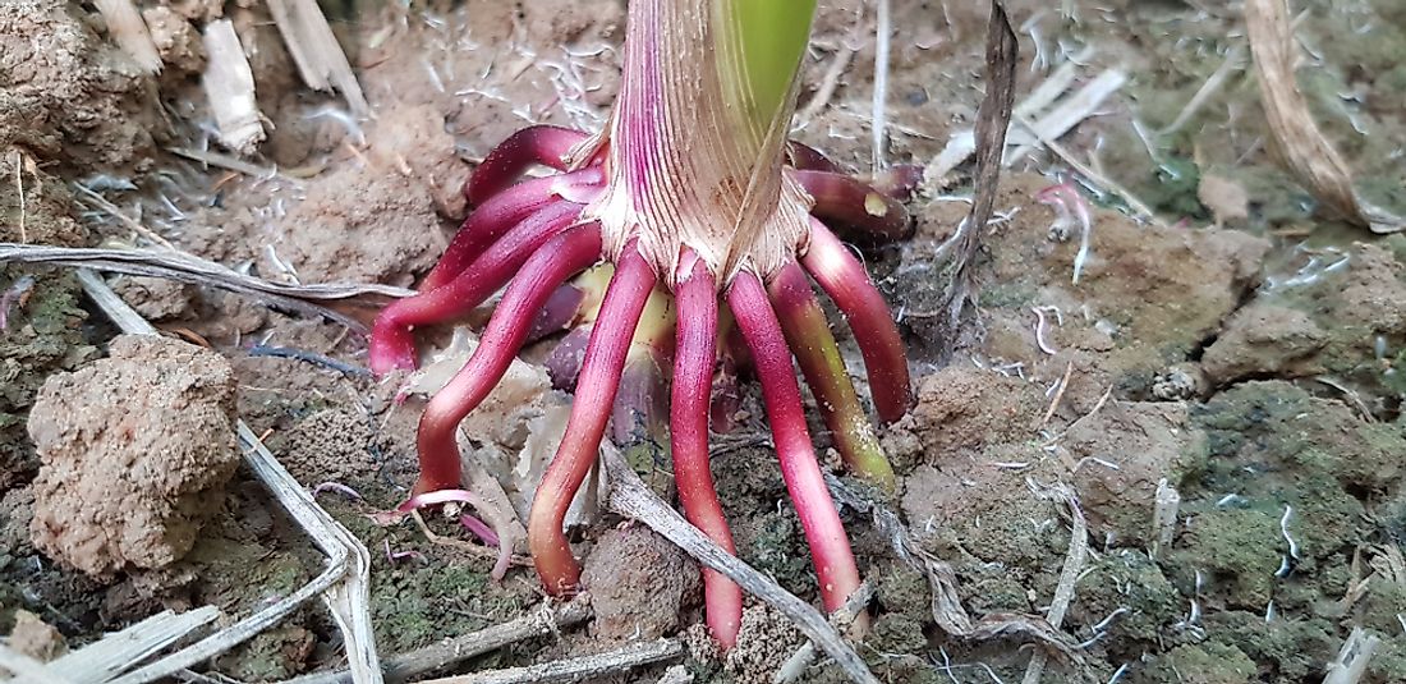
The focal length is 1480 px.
how far away is the pink prop root at (698,437) from the camera in this shot
A: 8.5 inches
B: 17.1 inches
C: 12.1 inches
A
I need the length of the pink prop root at (698,437).
A: 2.3 inches
B: 1.5 inches
C: 3.4 inches
A
The dirt clump at (132,455) is how far from the pink prop root at (698,437)?
A: 3.1 inches
B: 5.9 inches
A
Width of the dry plant stalk at (230,88) please.
0.4 inches
need width of the dirt clump at (132,455)
A: 3.6 inches
B: 2.2 inches
C: 1.3 inches
D: 0.8 inches
C
Distance between the magenta root cluster at (756,303) and the dry plant stalk at (230,88) please
A: 2.8 inches
B: 13.9 inches
C: 4.8 inches
D: 8.2 inches
C
How wide is the magenta root cluster from the gripper's point of view?
A: 1.6 inches
B: 3.0 inches
B
